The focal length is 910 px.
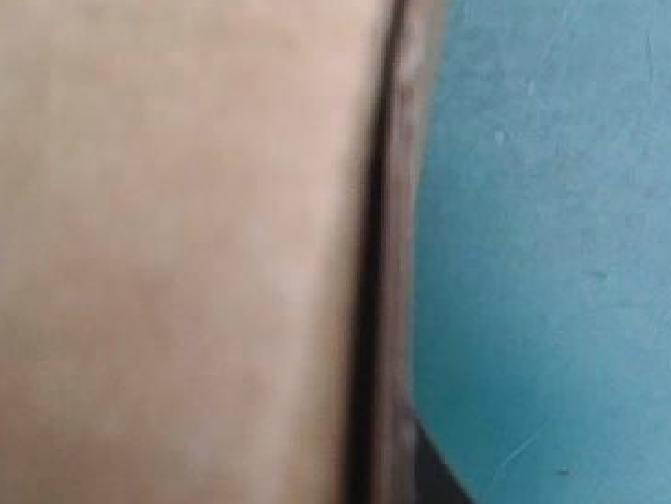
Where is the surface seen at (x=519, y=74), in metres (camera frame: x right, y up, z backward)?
(0.053, 0.051, -0.260)

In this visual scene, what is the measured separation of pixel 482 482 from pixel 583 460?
2.8 centimetres

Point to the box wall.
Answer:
(56, 291)

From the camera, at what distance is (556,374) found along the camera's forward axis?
0.250 meters

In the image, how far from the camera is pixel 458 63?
0.262 metres

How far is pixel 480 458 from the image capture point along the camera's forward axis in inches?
9.90

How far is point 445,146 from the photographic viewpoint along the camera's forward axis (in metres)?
0.261

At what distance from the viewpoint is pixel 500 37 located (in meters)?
0.261

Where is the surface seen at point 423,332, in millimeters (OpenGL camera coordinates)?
(25, -23, -257)

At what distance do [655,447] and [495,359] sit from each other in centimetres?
4.7

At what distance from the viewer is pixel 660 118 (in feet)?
0.828

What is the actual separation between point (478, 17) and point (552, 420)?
116mm

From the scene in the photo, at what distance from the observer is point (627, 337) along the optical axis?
249 mm

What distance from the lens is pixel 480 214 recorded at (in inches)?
10.14
